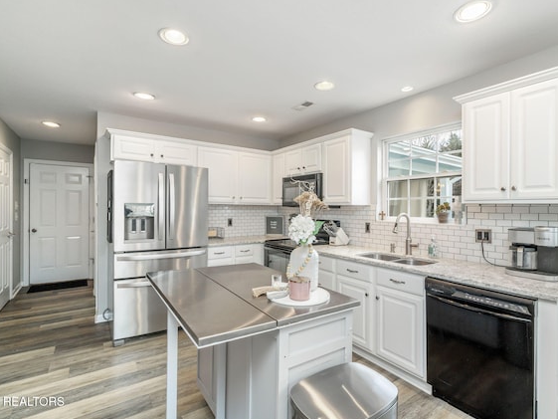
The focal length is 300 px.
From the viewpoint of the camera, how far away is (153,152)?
3.58m

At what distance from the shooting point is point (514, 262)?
201 centimetres

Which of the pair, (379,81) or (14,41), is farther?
(379,81)

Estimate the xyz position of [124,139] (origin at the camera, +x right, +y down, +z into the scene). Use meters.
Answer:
(-1.70, -0.77, 3.40)

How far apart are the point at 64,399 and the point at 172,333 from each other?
1252 mm

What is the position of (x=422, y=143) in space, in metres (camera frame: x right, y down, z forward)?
(1.49, -0.68, 3.03)

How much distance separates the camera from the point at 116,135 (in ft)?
11.0

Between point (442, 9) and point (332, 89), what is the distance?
128cm

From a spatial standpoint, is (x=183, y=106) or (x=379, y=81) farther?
(x=183, y=106)

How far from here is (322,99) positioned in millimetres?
3151

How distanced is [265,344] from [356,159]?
7.98 ft

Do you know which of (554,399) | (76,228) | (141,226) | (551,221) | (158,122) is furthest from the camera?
(76,228)

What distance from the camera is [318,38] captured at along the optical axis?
2.02 m

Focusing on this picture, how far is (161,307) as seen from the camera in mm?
3283

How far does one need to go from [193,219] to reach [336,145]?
1854 mm

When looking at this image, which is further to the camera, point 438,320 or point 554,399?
point 438,320

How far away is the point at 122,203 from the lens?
3.11m

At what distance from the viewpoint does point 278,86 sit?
2.83 metres

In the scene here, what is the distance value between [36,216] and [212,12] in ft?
17.7

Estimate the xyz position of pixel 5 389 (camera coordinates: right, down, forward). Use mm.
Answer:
(-2056, 1357, 2355)

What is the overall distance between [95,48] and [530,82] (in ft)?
9.85

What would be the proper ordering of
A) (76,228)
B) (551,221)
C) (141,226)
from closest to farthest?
(551,221) → (141,226) → (76,228)

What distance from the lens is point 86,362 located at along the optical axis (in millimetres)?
2736
